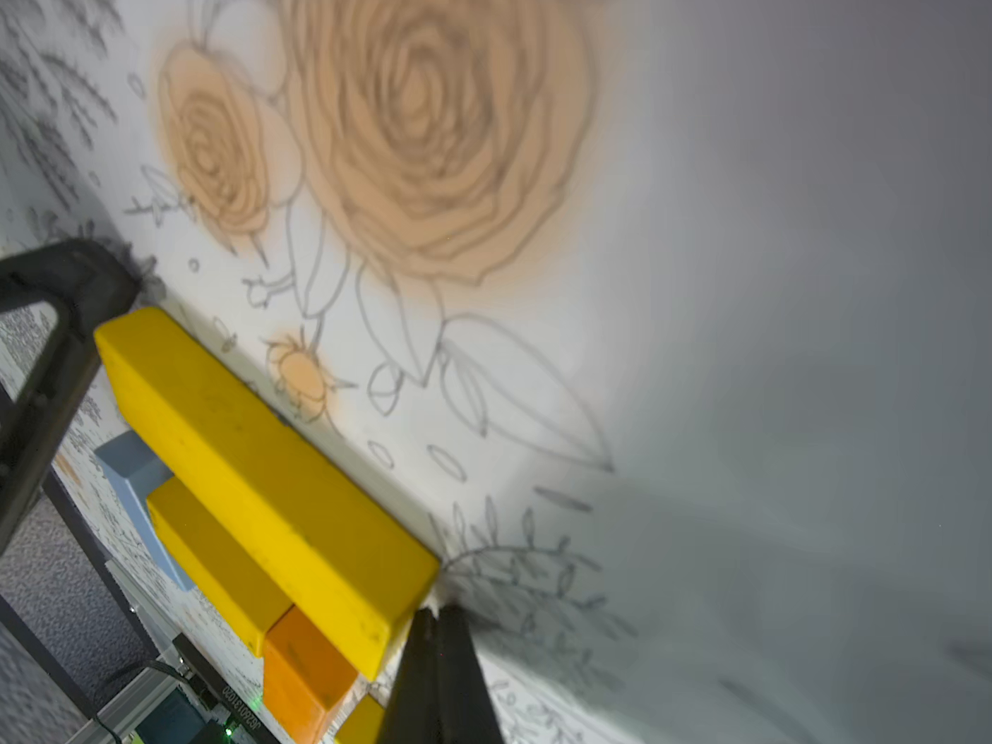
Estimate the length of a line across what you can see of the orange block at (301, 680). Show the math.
Actual size: about 2.9 cm
Endpoints: (264, 640), (334, 715)
Size in the image = sqrt((334 - 264)^2 + (715 - 640)^2) = 103 px
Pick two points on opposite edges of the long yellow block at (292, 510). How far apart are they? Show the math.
Actual size: about 9.1 cm
Endpoints: (106, 323), (407, 625)
Size in the image = sqrt((407 - 106)^2 + (625 - 323)^2) = 426 px
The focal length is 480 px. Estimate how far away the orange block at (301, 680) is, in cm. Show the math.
Distance = focal length * actual size / size in the image = 480 * 2.9 / 103 = 13.5 cm
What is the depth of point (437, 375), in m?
0.067
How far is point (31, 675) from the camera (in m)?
0.548
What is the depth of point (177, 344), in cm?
10.9
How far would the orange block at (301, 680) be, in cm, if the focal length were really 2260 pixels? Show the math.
Distance = focal length * actual size / size in the image = 2260 * 2.9 / 103 = 63.6 cm
